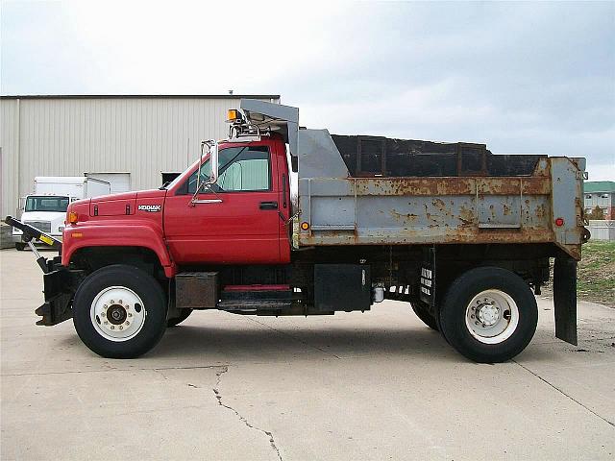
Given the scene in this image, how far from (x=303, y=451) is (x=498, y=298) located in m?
3.71

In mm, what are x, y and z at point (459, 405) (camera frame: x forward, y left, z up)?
(5617, -1347, -1551)

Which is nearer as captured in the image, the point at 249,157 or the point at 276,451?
the point at 276,451

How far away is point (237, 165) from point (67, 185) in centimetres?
2159

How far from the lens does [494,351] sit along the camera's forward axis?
721 cm

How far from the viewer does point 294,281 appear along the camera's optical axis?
308 inches

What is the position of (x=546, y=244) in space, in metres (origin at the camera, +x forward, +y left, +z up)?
(7.55, -2.84, -0.17)

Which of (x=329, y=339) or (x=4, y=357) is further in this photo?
(x=329, y=339)

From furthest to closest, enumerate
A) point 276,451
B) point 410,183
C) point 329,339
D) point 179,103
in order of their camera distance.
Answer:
point 179,103 > point 329,339 > point 410,183 > point 276,451

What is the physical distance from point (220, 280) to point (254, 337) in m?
1.37

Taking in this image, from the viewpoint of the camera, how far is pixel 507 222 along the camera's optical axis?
719cm

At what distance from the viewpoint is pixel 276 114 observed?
733cm

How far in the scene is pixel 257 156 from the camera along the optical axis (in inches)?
300

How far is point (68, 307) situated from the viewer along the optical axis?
7828 millimetres

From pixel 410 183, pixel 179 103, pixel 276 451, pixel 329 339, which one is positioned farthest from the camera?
pixel 179 103

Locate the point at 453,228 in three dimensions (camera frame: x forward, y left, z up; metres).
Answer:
(7.15, -1.64, 0.03)

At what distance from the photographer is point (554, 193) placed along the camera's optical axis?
7.16m

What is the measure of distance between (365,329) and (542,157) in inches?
142

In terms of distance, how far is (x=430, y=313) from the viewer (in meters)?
8.05

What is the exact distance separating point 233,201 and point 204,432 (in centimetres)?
318

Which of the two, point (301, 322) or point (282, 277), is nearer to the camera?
point (282, 277)

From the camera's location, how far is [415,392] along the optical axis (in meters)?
6.03

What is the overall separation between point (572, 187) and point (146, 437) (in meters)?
5.25
